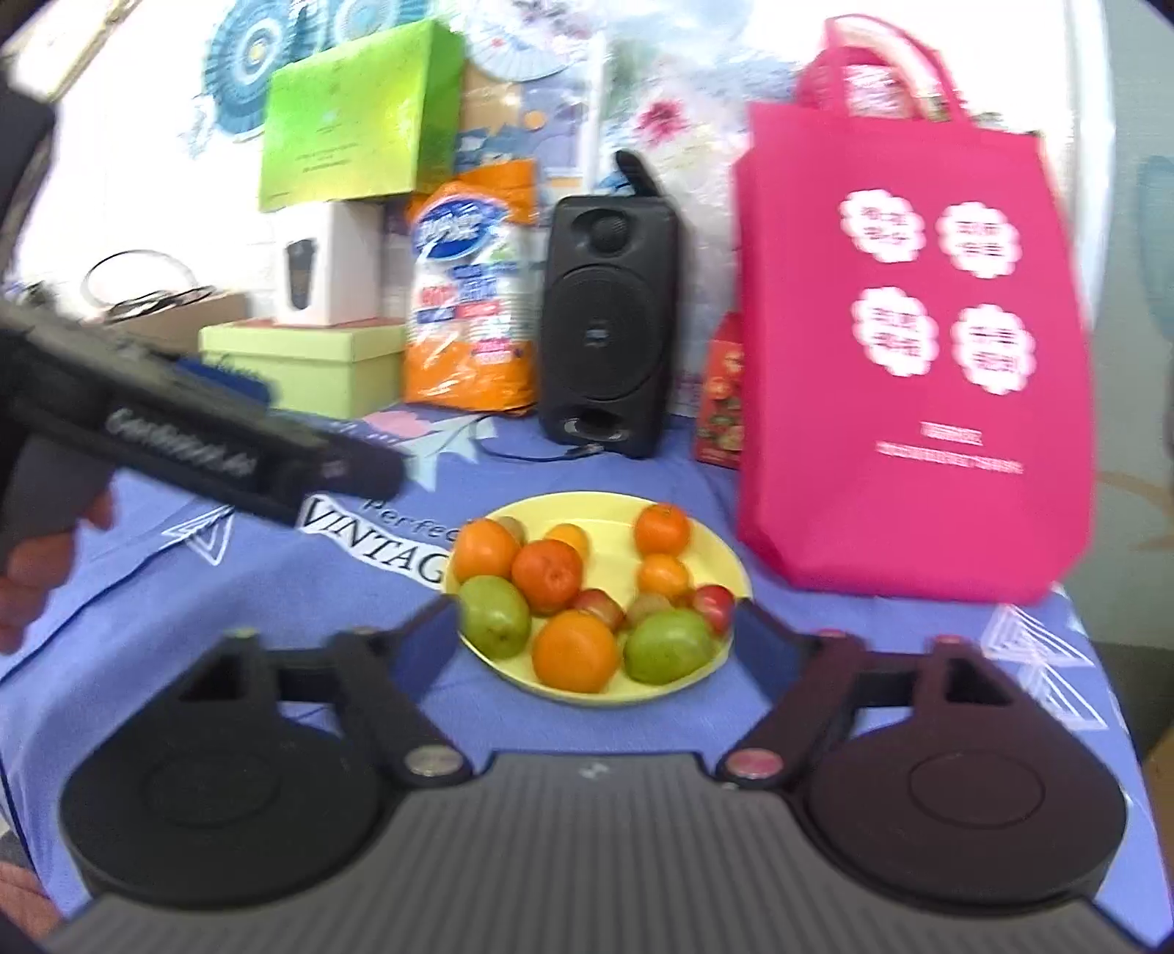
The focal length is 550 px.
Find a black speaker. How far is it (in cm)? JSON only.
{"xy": [613, 263], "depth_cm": 43.9}
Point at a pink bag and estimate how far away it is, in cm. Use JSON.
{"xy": [919, 452], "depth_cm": 33.2}
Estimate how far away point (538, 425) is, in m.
0.556
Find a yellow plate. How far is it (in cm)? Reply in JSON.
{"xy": [605, 514], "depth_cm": 39.8}
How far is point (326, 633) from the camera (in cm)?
27.9
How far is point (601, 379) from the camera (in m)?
0.474
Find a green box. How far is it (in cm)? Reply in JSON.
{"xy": [365, 117], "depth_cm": 47.5}
